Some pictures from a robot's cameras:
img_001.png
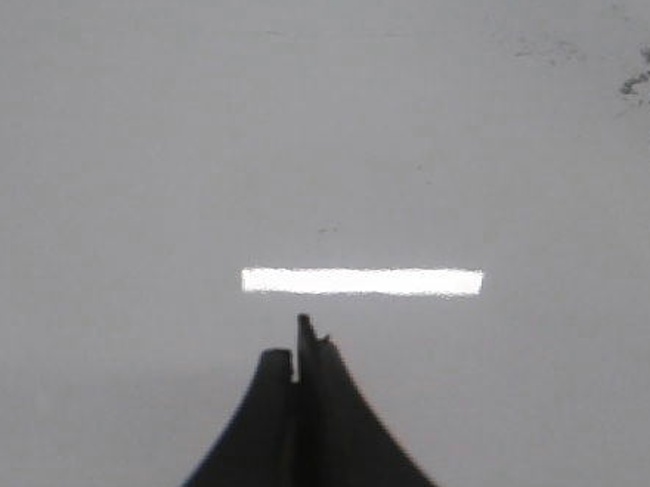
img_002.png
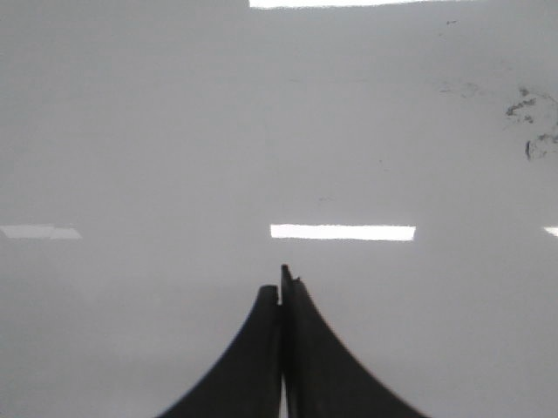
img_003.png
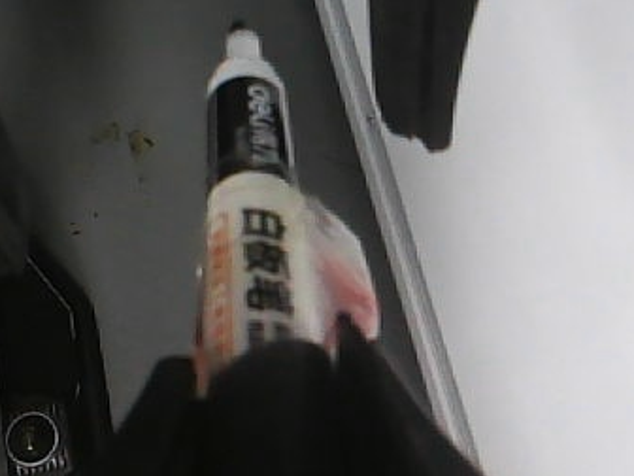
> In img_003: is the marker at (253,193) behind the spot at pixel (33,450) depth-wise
No
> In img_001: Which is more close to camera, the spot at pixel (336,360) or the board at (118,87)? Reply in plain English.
The spot at pixel (336,360) is nearer.
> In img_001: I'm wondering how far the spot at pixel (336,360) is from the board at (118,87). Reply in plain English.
It comes to 10.7 in.
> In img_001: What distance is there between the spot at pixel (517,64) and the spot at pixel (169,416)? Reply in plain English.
9.0 in or so.
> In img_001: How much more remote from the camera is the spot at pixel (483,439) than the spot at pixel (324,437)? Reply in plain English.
by 9.0 in
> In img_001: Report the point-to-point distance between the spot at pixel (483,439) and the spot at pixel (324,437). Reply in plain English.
It comes to 9.7 in.
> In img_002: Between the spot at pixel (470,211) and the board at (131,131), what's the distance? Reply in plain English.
Around 10.8 in, point to point.
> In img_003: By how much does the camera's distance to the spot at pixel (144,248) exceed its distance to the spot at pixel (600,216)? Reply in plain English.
The spot at pixel (144,248) sits 24.2 in further back.
